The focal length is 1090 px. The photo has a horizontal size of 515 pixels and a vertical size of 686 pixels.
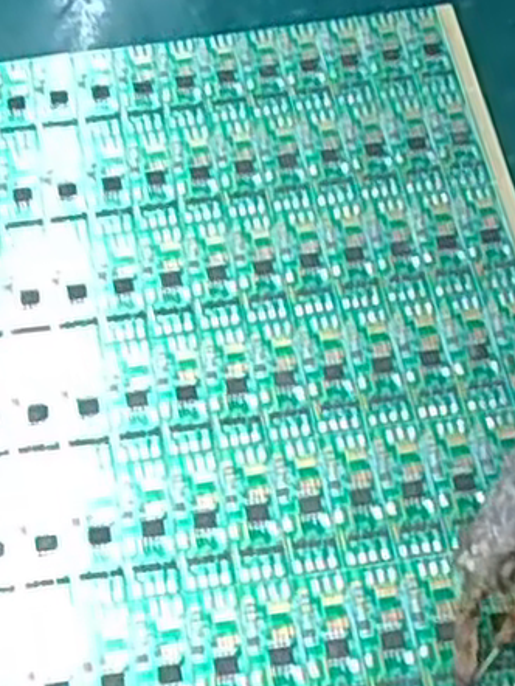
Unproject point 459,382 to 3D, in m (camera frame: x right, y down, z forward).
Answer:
(0.049, 0.010, 0.267)

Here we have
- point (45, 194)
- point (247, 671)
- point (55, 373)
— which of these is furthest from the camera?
point (45, 194)

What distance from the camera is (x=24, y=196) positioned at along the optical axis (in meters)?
0.294

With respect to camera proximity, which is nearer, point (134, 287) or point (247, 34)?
point (134, 287)

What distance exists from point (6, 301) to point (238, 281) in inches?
2.34

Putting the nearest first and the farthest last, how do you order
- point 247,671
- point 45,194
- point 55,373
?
1. point 247,671
2. point 55,373
3. point 45,194

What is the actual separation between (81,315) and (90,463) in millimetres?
41

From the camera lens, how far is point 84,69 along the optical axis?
0.315 metres

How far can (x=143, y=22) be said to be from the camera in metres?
0.322

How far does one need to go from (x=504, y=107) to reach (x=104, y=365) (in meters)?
0.135

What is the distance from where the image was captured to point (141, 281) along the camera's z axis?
280 mm

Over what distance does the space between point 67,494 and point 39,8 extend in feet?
0.521

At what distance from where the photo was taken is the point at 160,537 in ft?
0.812

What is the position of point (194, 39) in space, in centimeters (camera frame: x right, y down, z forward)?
(-1.9, -9.0, 32.0)

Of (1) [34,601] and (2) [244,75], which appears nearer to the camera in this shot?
(1) [34,601]

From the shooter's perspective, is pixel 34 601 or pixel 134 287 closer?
pixel 34 601

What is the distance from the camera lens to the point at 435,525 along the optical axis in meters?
0.249

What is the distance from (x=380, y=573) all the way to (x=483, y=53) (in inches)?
6.29

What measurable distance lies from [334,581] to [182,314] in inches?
3.04

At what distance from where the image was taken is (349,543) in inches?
9.72

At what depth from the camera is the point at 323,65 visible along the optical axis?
0.314 metres

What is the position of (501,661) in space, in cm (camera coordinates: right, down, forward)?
(5.2, 6.7, 23.4)

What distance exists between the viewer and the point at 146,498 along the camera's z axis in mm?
252
